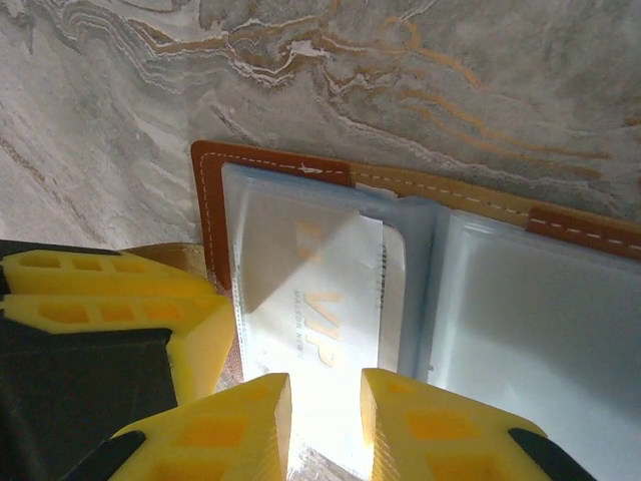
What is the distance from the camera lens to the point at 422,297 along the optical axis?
3.74 inches

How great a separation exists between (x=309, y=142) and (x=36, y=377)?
0.082 m

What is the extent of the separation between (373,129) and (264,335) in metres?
0.076

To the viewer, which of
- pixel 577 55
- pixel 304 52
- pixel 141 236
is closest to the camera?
pixel 577 55

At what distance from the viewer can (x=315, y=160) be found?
0.106 m

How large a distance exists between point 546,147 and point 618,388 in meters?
0.051

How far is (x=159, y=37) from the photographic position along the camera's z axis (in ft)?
0.406

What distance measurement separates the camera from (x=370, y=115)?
0.310ft

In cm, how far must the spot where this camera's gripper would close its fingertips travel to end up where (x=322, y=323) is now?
2.2

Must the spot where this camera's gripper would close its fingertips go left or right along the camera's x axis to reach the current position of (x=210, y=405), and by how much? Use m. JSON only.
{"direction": "left", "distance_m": 0.022}

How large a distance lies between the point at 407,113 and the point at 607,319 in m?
0.059

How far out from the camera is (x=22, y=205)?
0.242 meters

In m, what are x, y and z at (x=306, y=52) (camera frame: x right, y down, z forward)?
(-0.004, -0.047, 0.097)

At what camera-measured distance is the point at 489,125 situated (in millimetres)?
81

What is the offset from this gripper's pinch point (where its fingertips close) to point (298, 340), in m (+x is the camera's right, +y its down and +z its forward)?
(-0.008, -0.005, 0.028)

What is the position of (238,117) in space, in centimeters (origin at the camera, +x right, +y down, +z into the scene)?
(-2.5, -3.7, 11.8)

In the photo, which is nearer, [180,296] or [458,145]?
[458,145]

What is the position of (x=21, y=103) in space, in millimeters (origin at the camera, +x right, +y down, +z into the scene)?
(-149, -68, 192)

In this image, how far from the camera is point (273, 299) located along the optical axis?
121 millimetres

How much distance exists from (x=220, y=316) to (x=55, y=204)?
0.154m

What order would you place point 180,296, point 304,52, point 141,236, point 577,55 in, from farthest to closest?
point 141,236 → point 180,296 → point 304,52 → point 577,55

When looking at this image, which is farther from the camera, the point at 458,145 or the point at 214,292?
the point at 214,292

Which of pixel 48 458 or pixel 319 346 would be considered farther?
pixel 319 346

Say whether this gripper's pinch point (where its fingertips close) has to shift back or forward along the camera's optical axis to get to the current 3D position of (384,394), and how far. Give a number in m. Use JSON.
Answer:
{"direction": "back", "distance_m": 0.017}

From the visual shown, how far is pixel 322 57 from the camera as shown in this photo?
0.096 metres

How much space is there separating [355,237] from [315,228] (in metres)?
0.011

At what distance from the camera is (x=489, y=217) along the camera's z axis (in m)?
0.085
